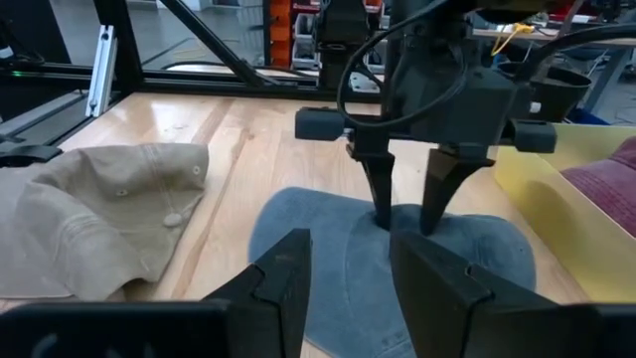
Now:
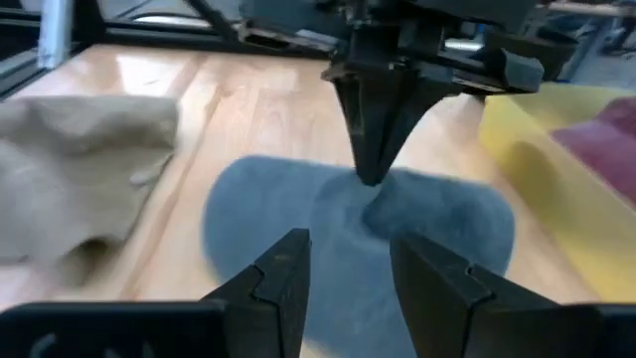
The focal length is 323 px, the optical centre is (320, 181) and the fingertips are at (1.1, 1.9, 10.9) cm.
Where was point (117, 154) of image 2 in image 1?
[153, 198]
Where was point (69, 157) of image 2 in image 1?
[110, 201]
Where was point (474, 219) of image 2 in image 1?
[494, 249]
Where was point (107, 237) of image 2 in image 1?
[144, 275]
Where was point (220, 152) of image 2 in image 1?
[245, 193]
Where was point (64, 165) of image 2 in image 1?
[105, 209]
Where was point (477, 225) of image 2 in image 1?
[497, 255]
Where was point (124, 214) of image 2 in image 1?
[159, 254]
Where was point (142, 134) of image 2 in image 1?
[175, 179]
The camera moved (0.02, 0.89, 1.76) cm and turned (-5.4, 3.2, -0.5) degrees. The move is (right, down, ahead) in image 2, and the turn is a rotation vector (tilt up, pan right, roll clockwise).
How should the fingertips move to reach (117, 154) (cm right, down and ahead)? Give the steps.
Same point in image 1: (153, 198)
Lens distortion: small
Without the rotation = (153, 198) rotated by (5.4, -3.2, 0.5) degrees = (129, 166)
Parallax in x = 129 − 117 = 12 px
Pixels from centre = 129 − 320 = -191 px
Depth = (focal length × move right − pixels from centre × move ahead) / parallax = (323 × 0.02 − (-191) × 1.76) / 12 = (6.46 − (-336.16)) / 12 = 342.62 / 12 = 28.6 cm
Right of the camera ≈ -18.2 cm
Down from the camera ≈ -2.4 cm
From the fingertips = (right, down, depth) − fingertips = (-18.2, -2.4, 28.6) − (1.1, 1.9, 10.9) = (-19.3, -4.3, 17.7) cm
Is that point where the fingertips would close? no
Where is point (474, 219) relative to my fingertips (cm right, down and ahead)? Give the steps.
Same point in image 1: (494, 249)
Lens distortion: small
Without the rotation = (494, 249) rotated by (5.4, -3.2, 0.5) degrees = (469, 218)
Parallax in x = 469 − 474 = -5 px, too small to triangulate
Estimated depth ≈ 22.0 cm
Right of the camera = (x − centre x) × depth / focal length = (474 − 320) × 22.0 / 323 = 10.5 cm
Down from the camera = (y − centre y) × depth / focal length = (219 − 181) × 22.0 / 323 = 2.6 cm
From the fingertips = (right, down, depth) − fingertips = (10.5, 2.6, 22.0) − (1.1, 1.9, 10.9) = (9.4, 0.7, 11.1) cm
Is that point where the fingertips would close? no
